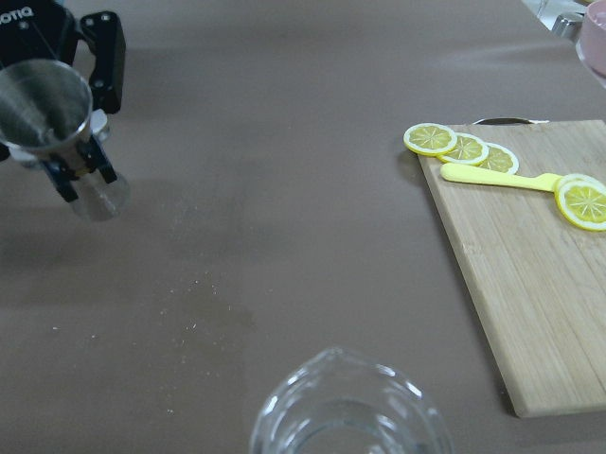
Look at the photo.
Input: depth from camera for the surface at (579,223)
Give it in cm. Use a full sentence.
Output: The depth of the surface at (579,223) is 41.3 centimeters.
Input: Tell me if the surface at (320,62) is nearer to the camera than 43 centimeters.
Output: No
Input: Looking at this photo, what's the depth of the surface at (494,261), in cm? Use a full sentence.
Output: The camera sees the surface at (494,261) at a depth of 39.0 centimeters.
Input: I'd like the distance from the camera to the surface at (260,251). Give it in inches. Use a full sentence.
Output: Seen from the camera, the surface at (260,251) lies at a depth of 16.3 inches.
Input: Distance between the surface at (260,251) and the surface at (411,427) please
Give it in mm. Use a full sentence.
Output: The segment joining the surface at (260,251) and the surface at (411,427) has a length of 196 millimeters.
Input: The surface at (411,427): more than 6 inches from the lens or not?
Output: Yes
